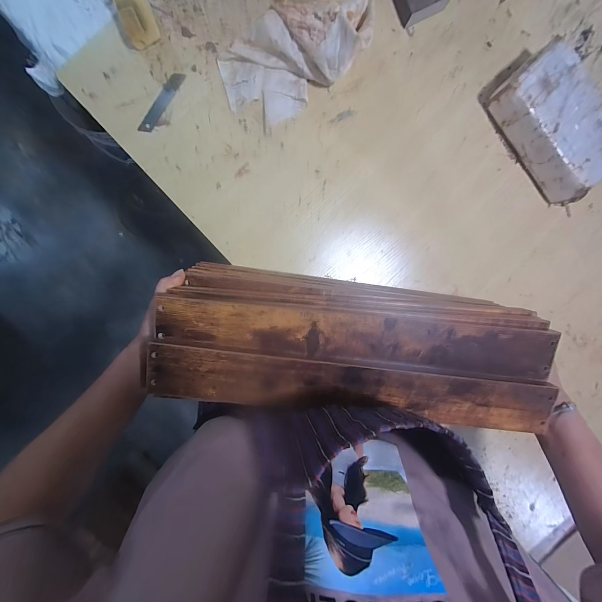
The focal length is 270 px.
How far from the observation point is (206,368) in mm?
301

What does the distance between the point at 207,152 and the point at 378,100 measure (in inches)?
10.84

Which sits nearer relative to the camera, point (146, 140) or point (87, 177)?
point (146, 140)

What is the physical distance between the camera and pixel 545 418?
1.058 feet

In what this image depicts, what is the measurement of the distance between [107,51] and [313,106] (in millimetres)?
296

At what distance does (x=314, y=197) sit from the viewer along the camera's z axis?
43.3cm

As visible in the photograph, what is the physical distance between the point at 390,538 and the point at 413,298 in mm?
266

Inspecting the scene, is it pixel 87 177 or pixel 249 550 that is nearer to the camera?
pixel 249 550

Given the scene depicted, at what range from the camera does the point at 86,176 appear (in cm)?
115.6

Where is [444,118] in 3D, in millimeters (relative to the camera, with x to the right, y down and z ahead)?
(229, -292, 439)

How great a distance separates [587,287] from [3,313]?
197.0 centimetres

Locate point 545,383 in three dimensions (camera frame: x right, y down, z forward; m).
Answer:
(0.289, 0.098, 0.325)

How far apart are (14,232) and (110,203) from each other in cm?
43.7

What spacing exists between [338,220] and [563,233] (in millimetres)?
407

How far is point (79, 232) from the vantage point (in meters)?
1.217

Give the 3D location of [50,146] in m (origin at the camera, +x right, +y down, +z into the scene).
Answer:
(-1.045, -0.644, 1.146)

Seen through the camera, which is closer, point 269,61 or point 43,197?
point 269,61

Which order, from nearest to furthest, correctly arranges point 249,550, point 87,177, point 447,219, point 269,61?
1. point 249,550
2. point 269,61
3. point 447,219
4. point 87,177

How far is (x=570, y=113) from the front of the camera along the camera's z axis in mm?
397

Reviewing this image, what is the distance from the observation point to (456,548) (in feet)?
0.650

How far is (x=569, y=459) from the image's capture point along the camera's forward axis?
0.325 meters

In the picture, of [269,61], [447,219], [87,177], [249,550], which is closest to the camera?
[249,550]

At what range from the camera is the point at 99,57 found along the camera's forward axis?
1.261 feet
